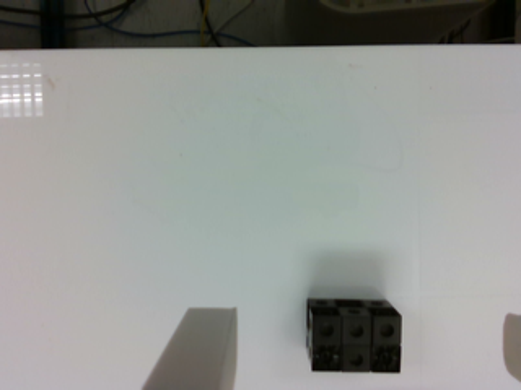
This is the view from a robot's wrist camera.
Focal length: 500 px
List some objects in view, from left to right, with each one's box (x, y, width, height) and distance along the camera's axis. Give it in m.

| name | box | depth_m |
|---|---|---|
| blue cable | [0, 0, 256, 47] | 1.258 |
| black cube block | [306, 299, 31, 29] | 0.342 |
| black cube block | [309, 307, 33, 39] | 0.323 |
| black cube block | [311, 346, 31, 24] | 0.326 |
| black cube block | [335, 299, 28, 10] | 0.346 |
| black cube block | [339, 307, 32, 39] | 0.321 |
| black cube block | [342, 344, 29, 28] | 0.327 |
| black cube block | [363, 299, 29, 10] | 0.346 |
| black cube block | [370, 307, 32, 37] | 0.320 |
| black cube block | [371, 344, 30, 28] | 0.325 |

